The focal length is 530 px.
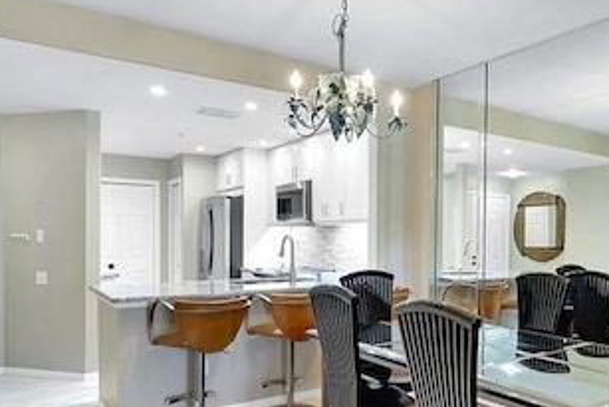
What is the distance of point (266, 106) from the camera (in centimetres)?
483

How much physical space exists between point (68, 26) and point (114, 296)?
64.8 inches

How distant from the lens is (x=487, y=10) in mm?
3165

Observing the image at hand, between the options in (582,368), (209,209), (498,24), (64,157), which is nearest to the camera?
(582,368)

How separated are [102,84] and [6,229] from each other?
6.91ft

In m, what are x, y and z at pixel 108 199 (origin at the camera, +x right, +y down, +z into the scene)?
(-2.57, -0.01, 8.25)

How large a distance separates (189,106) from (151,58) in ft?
3.70

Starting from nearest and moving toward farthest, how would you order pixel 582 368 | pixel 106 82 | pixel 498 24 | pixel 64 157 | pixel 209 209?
pixel 582 368
pixel 498 24
pixel 106 82
pixel 64 157
pixel 209 209

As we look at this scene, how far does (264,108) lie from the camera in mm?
4907

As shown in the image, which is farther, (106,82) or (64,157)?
(64,157)

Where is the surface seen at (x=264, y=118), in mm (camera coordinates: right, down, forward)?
(-302, -786, 5294)

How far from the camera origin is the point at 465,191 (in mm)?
4394

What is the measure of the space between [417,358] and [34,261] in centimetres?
471

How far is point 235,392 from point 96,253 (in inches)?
81.3

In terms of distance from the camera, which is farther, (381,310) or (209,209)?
(209,209)

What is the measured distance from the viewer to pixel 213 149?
7316mm

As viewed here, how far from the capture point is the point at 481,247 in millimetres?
4245

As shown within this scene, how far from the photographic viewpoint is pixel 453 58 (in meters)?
4.04

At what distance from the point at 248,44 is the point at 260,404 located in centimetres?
264

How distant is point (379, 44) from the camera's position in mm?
3851

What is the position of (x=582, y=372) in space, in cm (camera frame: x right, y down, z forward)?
(110, 67, 188)

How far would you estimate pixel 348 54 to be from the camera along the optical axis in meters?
4.14

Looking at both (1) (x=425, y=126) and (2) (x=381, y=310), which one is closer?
(2) (x=381, y=310)
